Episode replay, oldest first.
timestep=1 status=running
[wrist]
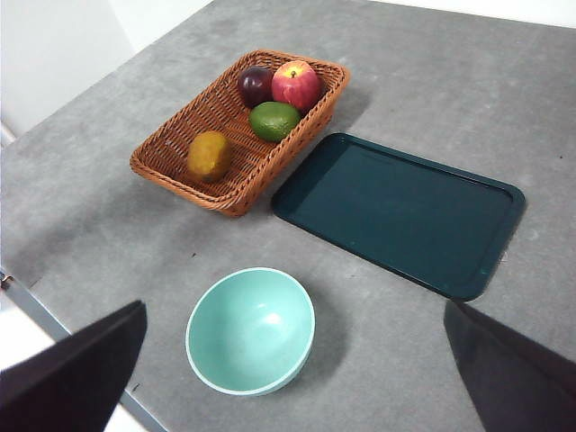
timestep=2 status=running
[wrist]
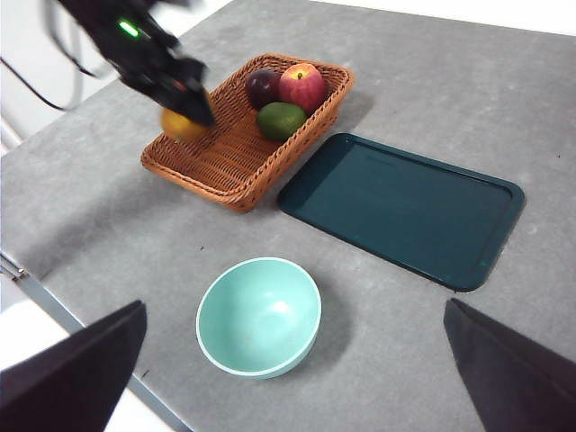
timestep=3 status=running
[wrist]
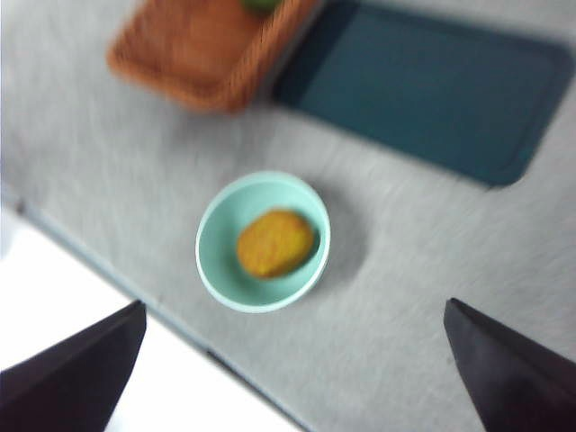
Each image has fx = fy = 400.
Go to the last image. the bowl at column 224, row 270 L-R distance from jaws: Left: 66 millimeters
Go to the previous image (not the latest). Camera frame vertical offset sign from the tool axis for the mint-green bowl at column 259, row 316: Down
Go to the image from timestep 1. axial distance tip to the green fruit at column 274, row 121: 446 millimeters
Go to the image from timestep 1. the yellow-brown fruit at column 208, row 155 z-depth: 526 millimeters
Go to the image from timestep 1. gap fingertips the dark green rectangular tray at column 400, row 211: 377 millimeters
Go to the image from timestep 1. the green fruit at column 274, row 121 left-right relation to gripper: Left
